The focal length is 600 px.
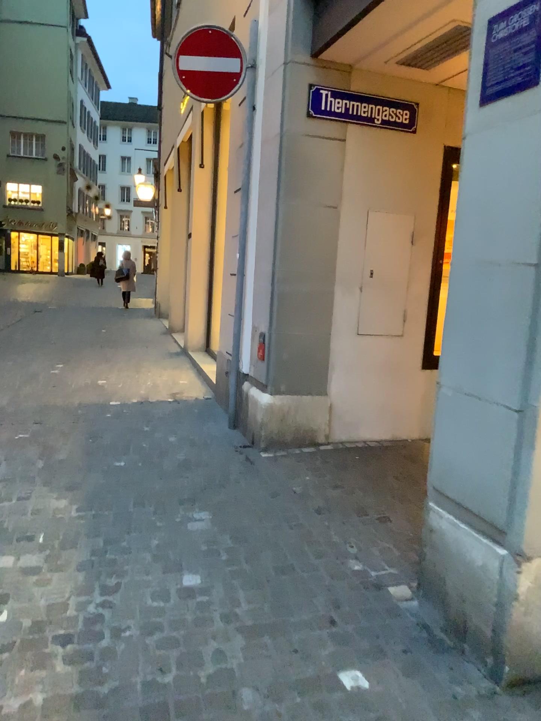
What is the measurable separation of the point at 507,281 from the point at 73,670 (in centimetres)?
183

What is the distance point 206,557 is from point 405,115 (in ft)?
10.8

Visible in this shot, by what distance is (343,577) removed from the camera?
8.30ft

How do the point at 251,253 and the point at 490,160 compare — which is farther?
the point at 251,253

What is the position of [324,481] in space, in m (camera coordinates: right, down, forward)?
(0.33, 0.79, 3.66)

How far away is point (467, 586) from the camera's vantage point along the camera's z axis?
203cm

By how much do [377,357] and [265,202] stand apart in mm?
1401

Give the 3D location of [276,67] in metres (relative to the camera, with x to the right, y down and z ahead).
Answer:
(0.04, -1.89, 3.96)

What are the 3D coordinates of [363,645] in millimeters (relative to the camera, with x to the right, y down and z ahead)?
(328, 1019, 2084)

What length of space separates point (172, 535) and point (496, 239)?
6.44ft

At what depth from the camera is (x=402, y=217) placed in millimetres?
4383

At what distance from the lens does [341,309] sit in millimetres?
4289

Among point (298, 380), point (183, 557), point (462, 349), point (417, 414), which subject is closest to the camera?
point (462, 349)

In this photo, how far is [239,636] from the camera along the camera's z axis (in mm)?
2104

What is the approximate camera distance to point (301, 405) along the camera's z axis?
4281mm

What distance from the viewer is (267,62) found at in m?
4.02

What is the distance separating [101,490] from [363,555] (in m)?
1.54

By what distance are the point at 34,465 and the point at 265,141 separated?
2.62 metres

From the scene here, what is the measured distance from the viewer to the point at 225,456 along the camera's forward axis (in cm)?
408

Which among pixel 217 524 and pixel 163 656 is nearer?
pixel 163 656

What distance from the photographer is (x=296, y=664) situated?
6.48 feet

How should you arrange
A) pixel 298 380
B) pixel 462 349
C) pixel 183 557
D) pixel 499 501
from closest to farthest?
pixel 499 501, pixel 462 349, pixel 183 557, pixel 298 380

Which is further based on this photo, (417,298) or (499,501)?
(417,298)
